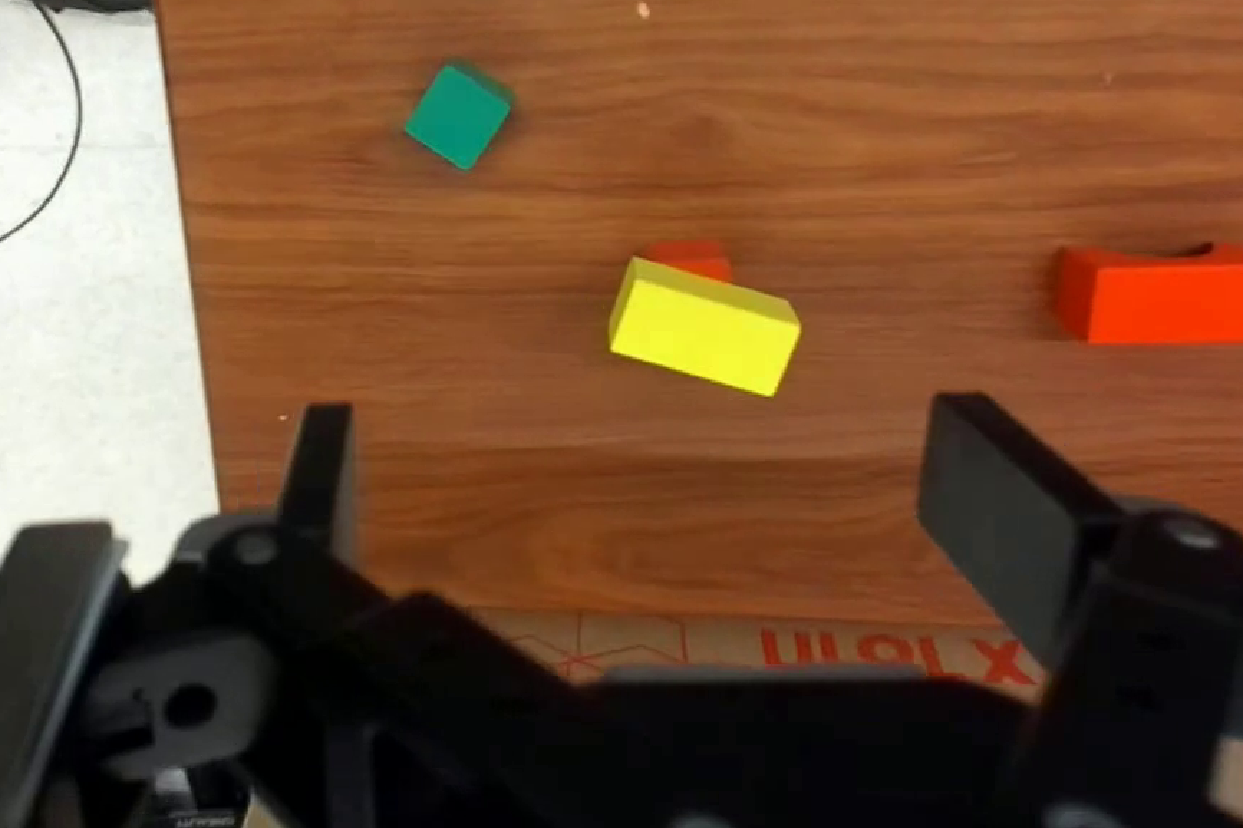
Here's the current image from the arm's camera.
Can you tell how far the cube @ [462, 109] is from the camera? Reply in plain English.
Looks like 0.394 m.

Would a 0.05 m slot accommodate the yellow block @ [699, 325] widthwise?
Yep.

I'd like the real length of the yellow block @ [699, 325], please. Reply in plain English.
My estimate is 0.064 m.

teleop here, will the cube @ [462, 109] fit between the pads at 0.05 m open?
Yep.

